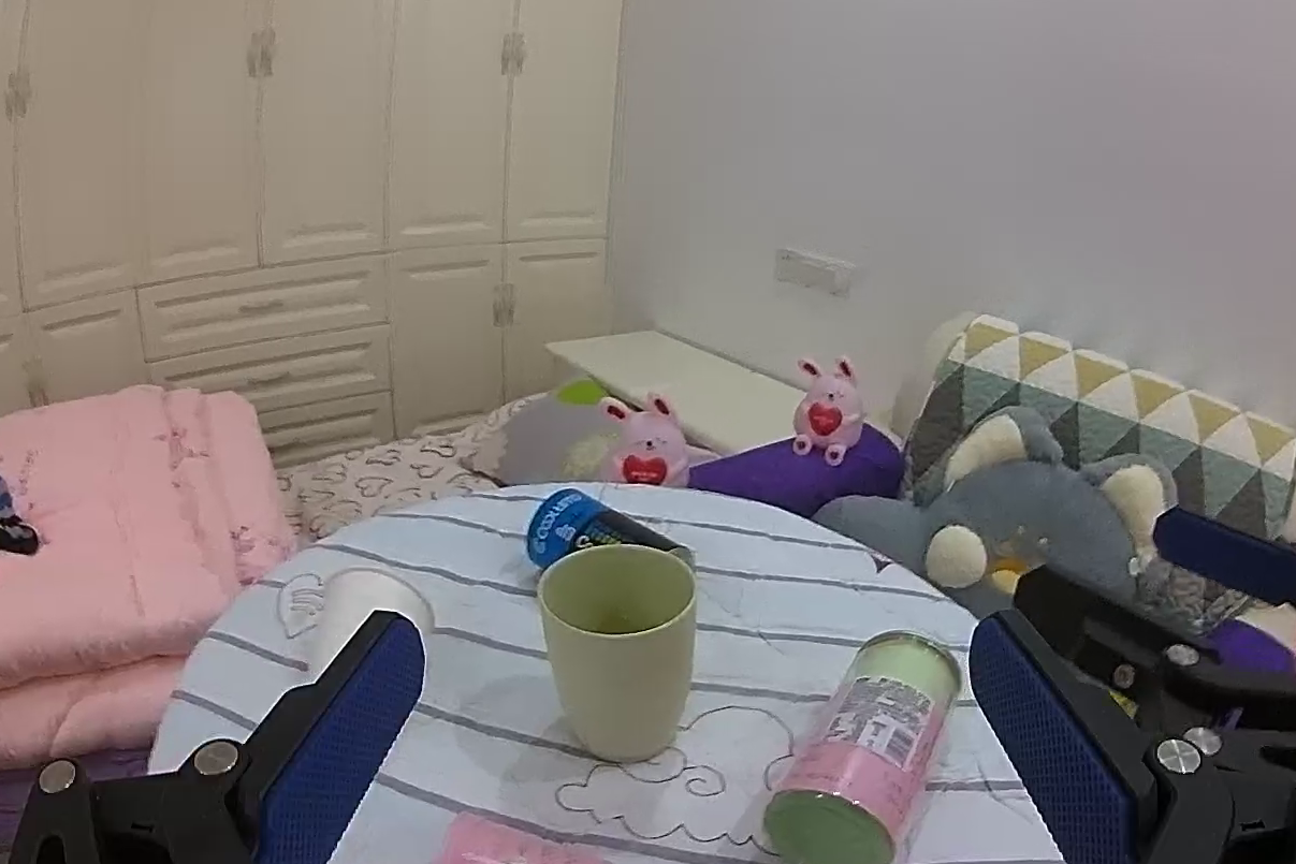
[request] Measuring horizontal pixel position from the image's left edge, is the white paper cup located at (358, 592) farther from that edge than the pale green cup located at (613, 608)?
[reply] no
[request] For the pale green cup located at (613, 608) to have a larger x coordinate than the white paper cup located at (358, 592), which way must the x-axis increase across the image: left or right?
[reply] right
